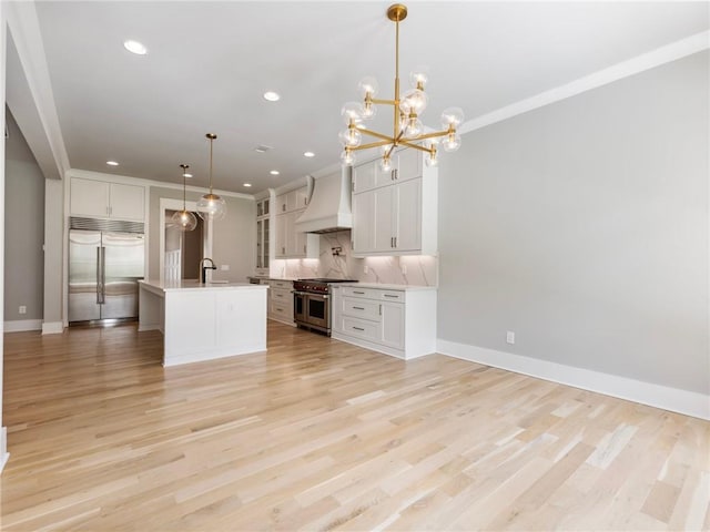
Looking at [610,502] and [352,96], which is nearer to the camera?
[610,502]

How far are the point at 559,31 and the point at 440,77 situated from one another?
909 mm

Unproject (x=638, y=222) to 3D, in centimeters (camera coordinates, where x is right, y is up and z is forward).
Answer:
(230, 36, 283)

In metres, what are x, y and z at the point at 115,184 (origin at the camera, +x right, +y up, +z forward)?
(-4.47, 1.52, 6.52)

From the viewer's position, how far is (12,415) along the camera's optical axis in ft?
8.19

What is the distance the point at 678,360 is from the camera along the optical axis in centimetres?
266

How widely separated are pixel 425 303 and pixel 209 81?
326cm

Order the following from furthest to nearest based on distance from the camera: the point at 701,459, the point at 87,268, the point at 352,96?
the point at 87,268 → the point at 352,96 → the point at 701,459

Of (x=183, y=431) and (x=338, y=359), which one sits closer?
(x=183, y=431)

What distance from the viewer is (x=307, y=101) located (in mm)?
3516

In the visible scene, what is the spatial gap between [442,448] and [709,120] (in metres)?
3.00

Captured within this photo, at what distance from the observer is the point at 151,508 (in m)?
1.57

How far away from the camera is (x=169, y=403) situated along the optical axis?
2.74 meters

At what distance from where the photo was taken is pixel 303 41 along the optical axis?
8.46 feet

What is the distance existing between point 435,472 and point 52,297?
639 cm

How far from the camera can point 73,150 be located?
5.02 metres

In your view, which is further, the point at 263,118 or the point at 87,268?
the point at 87,268

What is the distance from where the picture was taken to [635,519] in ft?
5.09

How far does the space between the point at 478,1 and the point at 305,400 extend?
3.07 m

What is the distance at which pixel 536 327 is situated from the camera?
11.4 ft

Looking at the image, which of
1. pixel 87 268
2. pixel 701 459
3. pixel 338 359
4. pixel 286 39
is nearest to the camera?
pixel 701 459

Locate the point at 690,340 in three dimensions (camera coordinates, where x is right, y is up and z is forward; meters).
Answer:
(2.51, -0.56, 2.61)

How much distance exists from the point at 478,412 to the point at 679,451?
1148mm
